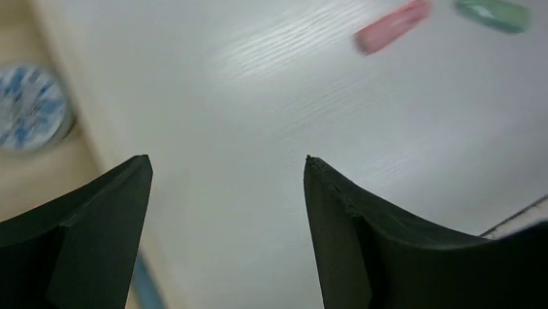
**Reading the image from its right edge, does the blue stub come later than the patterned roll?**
no

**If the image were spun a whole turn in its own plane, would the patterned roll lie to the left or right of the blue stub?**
left

